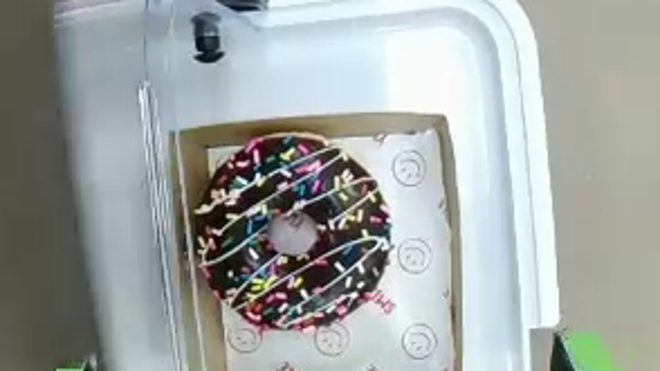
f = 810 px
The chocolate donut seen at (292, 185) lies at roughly 37.1 centimetres from the camera.
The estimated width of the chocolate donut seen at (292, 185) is 9.3 centimetres.
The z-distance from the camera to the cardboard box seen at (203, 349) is 38.7 centimetres.
